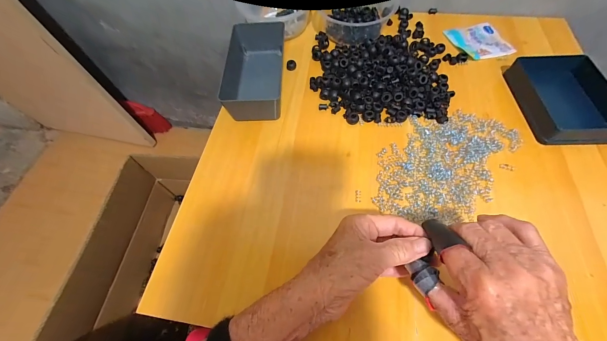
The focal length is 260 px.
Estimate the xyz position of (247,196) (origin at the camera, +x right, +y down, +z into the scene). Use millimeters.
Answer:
(-74, 35, 338)

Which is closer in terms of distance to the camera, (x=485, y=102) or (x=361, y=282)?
(x=361, y=282)

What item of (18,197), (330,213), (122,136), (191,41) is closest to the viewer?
(330,213)

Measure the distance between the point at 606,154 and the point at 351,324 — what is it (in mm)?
413

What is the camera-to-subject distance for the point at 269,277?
0.950 feet

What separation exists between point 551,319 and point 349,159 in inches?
9.64

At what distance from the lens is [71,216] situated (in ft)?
3.675

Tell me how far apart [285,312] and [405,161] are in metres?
0.248

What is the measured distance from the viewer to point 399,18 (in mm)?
507

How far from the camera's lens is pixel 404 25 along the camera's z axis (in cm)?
49.1

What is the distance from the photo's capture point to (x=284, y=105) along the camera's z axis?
1.366ft

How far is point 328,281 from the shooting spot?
0.210 m

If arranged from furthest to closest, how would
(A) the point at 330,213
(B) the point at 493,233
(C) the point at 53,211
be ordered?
1. (C) the point at 53,211
2. (A) the point at 330,213
3. (B) the point at 493,233

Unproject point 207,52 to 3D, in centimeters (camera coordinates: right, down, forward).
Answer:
(-26.9, -33.2, 71.9)

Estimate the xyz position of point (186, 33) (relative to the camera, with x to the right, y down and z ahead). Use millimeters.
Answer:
(-315, -367, 684)

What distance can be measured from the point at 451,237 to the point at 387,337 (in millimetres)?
124

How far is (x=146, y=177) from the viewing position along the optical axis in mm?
740

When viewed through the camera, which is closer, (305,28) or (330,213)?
(330,213)

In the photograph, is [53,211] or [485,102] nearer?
[485,102]

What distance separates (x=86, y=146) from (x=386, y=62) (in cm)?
145.2

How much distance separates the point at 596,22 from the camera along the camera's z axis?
48.5cm

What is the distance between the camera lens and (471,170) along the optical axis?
34.1 centimetres

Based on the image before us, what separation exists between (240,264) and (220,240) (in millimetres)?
39
